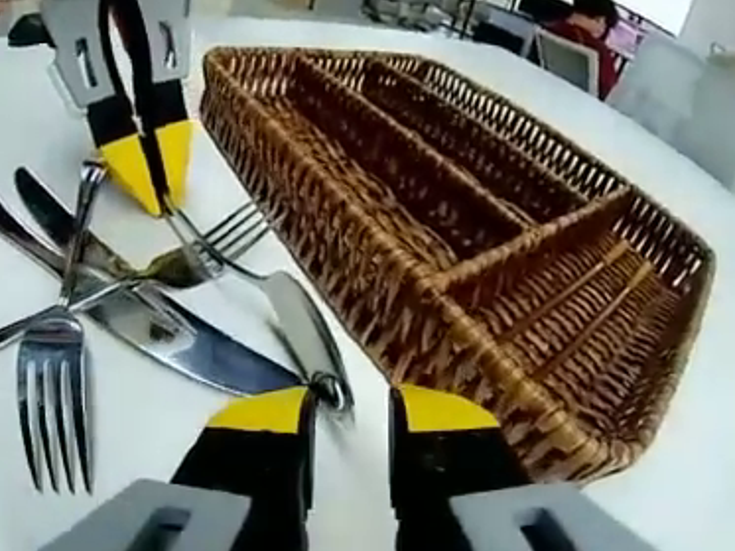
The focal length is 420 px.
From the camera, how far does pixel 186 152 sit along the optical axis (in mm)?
197

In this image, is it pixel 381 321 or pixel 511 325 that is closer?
pixel 381 321

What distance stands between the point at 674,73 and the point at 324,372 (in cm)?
117.6

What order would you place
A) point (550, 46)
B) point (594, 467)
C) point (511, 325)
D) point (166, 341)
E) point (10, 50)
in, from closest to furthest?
point (594, 467)
point (166, 341)
point (511, 325)
point (10, 50)
point (550, 46)

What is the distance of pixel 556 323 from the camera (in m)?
0.214

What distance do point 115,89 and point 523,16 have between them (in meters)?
4.559

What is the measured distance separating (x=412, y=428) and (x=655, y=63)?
3.970 feet

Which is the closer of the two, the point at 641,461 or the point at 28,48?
the point at 641,461

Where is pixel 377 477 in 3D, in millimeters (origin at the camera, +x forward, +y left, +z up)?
(139, -4, -74)

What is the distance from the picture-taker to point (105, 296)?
0.151 metres

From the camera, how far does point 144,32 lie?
0.524ft

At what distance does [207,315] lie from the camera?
0.168 m

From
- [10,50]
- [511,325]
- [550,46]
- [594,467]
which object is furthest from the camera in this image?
[550,46]

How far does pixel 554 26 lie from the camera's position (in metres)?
1.424

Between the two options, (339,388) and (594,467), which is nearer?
(594,467)

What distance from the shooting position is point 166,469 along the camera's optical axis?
0.376 ft

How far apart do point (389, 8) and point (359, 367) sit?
17.421 ft

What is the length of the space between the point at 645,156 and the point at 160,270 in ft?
2.345

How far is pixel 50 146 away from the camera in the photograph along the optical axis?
0.211 metres

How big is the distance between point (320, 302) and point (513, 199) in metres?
0.174

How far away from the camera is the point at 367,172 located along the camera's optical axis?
273 millimetres

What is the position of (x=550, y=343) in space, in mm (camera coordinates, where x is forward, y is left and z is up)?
(200, -94, -38)

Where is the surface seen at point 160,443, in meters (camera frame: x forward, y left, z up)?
(0.120, 0.067, -0.060)
